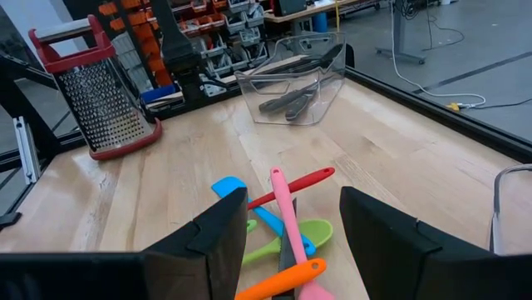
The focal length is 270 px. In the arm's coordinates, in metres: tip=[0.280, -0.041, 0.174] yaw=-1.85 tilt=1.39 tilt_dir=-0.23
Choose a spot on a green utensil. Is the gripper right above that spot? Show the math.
Green utensil: at (314, 228)
Going straight down, the gripper lands: below the picture
Error right in the picture ≈ 0.003 m
Error up in the picture ≈ 0.127 m
Picture right, in the arm's axes = (cos(yaw), sin(yaw)) = (cos(-1.85), sin(-1.85)) = (-0.276, -0.961)
Picture up, in the arm's axes = (-sin(yaw), cos(yaw)) = (0.961, -0.276)
Move = error right * picture right + error up * picture up = 0.003 * (-0.276, -0.961) + 0.127 * (0.961, -0.276) = (0.121, -0.038) m
Target = tip + move = (0.280, -0.041) + (0.121, -0.038) = (0.401, -0.079) m
Distance to move = sqrt(0.121^2 + (-0.038)^2) = 0.127 m
Lined up (within 0.02 m)? 0.127 >= 0.02, so no
